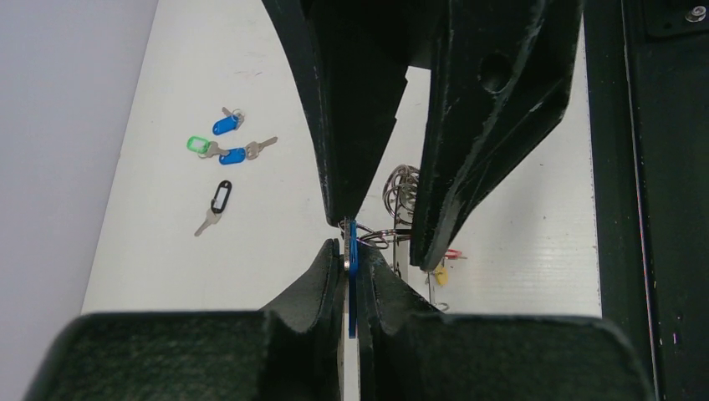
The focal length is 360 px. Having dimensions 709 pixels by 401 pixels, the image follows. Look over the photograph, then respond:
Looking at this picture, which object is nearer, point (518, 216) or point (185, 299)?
point (518, 216)

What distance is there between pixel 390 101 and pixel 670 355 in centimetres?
31.6

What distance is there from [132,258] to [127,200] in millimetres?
101

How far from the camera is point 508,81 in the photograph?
86mm

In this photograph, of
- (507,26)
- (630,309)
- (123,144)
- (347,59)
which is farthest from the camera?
(123,144)

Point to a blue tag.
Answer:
(352, 238)

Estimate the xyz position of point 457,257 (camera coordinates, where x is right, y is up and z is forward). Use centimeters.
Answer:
(9.8, -5.4, 36.1)

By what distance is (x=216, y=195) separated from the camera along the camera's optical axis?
1.657 ft

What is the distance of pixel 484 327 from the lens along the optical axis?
0.03 metres

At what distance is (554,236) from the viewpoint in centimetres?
33.2

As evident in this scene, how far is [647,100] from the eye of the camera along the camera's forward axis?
33.1 cm

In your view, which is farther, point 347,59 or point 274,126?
point 274,126

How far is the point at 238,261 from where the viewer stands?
18.41 inches

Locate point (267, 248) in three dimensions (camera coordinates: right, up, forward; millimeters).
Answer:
(-115, -56, 455)

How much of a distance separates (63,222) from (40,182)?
0.07 metres

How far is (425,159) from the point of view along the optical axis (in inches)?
4.40

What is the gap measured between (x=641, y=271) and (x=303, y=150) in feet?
1.23

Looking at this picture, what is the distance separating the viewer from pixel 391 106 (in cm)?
14.2
